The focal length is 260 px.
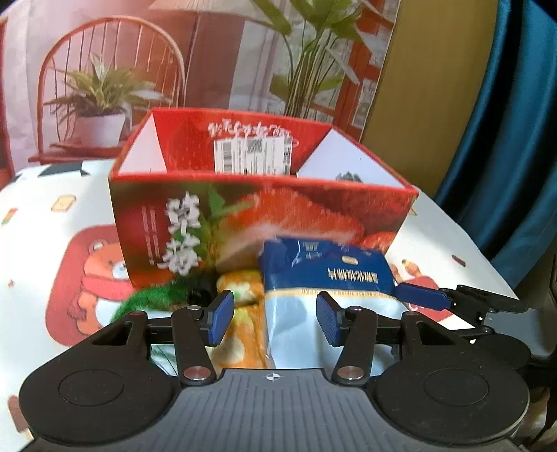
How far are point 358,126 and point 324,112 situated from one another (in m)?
0.125

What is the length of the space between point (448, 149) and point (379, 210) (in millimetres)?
634

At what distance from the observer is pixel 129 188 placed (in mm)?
175

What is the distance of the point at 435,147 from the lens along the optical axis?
66.1cm

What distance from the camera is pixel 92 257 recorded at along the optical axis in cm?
25.7

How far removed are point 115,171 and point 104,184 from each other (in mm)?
272

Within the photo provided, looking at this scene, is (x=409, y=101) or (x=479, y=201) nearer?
(x=479, y=201)

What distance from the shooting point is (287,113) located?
66.4 cm

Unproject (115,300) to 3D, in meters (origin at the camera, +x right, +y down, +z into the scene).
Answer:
(-0.162, 0.073, 0.224)

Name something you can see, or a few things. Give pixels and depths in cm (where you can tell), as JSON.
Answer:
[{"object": "blue curtain", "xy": [515, 139]}, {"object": "open red strawberry box", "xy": [257, 212], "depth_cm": 21.8}, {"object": "white cartoon tablecloth", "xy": [52, 243], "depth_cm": 25.4}, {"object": "printed backdrop", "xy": [208, 52], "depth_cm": 51.1}]

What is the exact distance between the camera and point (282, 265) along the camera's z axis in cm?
20.2

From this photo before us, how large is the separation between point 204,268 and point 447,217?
0.582 metres

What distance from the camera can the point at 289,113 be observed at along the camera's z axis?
665mm

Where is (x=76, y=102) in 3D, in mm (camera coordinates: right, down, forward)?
(-491, -323, 443)

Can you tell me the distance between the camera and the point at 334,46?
549 millimetres

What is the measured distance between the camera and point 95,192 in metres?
0.355

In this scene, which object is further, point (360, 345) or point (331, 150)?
point (331, 150)

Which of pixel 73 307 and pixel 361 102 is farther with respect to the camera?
pixel 361 102
